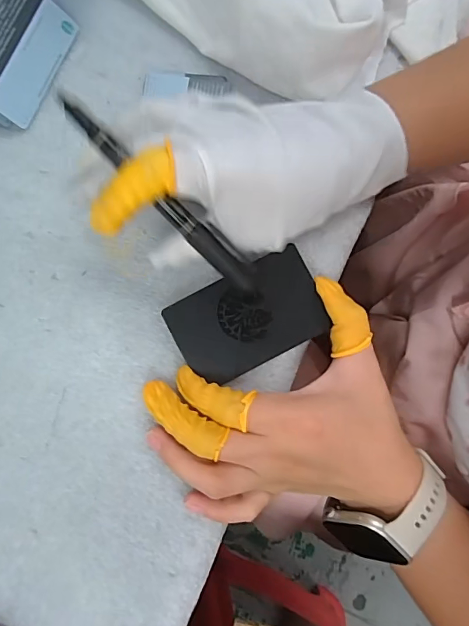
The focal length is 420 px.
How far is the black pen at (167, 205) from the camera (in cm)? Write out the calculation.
Edges: (60, 102), (258, 288)
Physical span across the line of sight ≈ 13.6 cm
Span in the image = √((258 − 60)² + (288 − 102)²) = 272 px
Depth = focal length × physical span / span in the image = 420 × 13.6 / 272 = 21.0 cm
